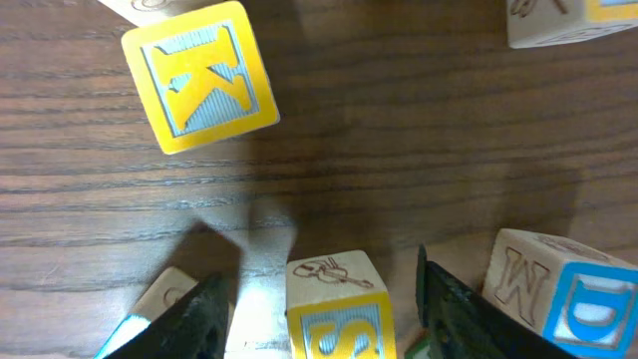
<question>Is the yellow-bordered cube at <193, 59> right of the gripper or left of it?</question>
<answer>Left.</answer>
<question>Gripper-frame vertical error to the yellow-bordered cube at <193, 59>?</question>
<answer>6.5 cm up.</answer>
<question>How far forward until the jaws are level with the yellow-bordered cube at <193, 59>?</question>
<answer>1.1 cm.</answer>
